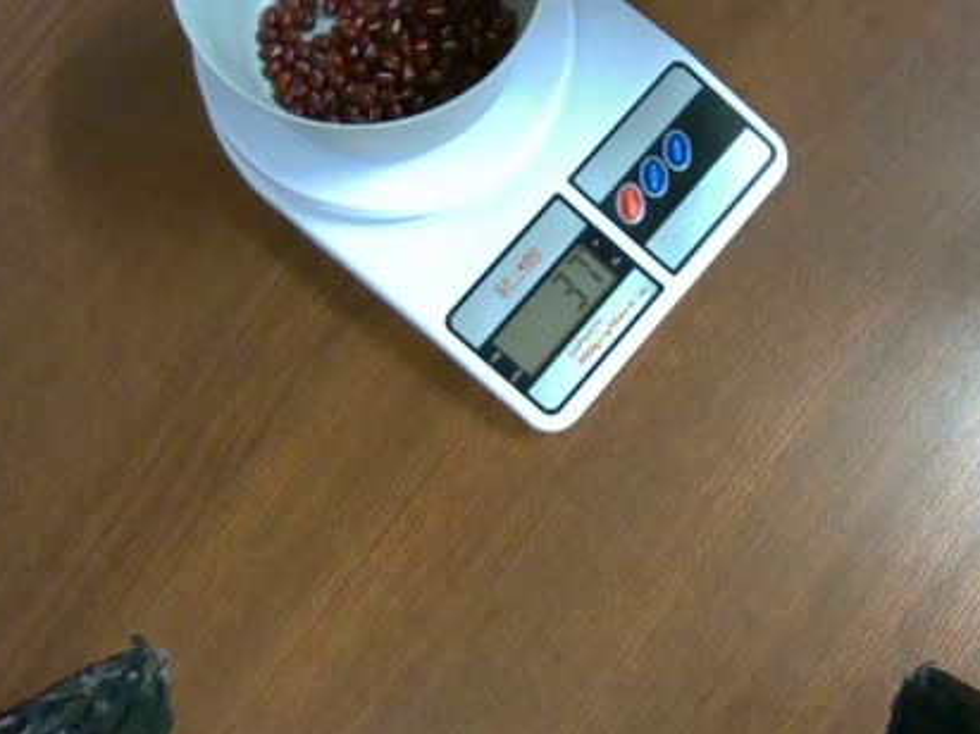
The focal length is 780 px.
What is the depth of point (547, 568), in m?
0.30
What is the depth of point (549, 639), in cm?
29.9
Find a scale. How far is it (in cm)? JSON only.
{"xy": [532, 237], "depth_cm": 29.6}
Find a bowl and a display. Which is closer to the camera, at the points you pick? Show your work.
Bowl: at (389, 141), depth ≈ 25.0 cm
Display: at (532, 334), depth ≈ 29.5 cm
Depths: 25.0 < 29.5
Closer to the camera: bowl
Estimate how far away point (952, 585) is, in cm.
30.5
